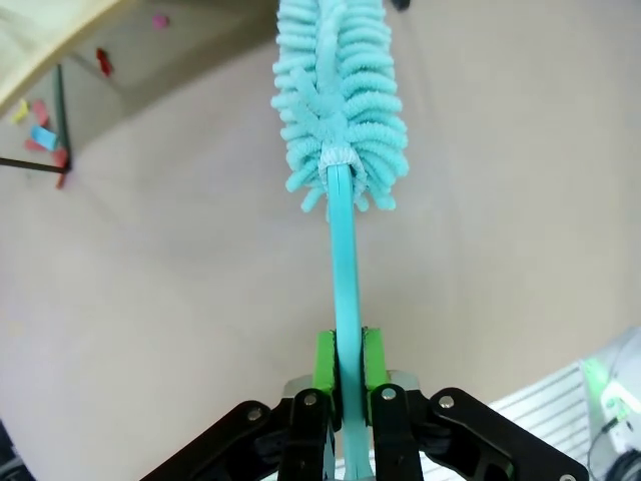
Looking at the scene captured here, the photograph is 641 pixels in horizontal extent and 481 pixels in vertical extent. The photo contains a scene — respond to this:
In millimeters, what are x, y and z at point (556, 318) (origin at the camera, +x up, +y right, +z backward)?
(-69, 225, -297)

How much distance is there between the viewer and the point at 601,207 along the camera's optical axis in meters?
0.287

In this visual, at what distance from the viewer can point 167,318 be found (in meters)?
0.336

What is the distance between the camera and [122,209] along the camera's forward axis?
33.6cm

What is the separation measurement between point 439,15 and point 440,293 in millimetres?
268

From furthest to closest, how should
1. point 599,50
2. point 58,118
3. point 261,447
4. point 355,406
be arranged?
point 58,118, point 599,50, point 355,406, point 261,447

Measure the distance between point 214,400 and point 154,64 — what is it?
1.171ft

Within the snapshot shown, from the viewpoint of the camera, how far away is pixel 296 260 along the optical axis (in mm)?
320

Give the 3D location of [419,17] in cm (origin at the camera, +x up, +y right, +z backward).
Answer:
(22.2, 9.3, -29.7)

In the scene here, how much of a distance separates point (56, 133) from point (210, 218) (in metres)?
0.247

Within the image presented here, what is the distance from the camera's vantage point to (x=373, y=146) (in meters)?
0.142

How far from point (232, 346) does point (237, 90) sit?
24.3cm

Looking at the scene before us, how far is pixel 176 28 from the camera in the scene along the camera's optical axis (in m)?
0.322

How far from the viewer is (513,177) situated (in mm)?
297

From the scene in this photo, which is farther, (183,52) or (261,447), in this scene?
(183,52)

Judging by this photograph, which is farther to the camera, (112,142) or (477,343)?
(112,142)

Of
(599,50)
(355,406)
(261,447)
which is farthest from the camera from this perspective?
(599,50)

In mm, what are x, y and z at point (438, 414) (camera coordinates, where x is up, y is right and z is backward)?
(-47, 32, -92)

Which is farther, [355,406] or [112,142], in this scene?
[112,142]

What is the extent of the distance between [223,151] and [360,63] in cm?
21.5

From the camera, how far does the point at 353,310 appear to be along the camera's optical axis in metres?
0.133

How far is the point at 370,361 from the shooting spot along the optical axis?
0.123 metres

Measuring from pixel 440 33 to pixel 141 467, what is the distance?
1.930 ft
